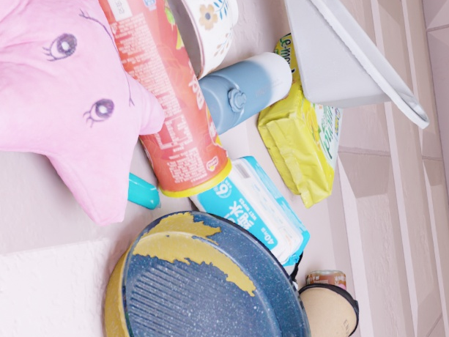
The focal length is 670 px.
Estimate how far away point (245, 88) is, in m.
0.721
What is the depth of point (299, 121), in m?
0.925
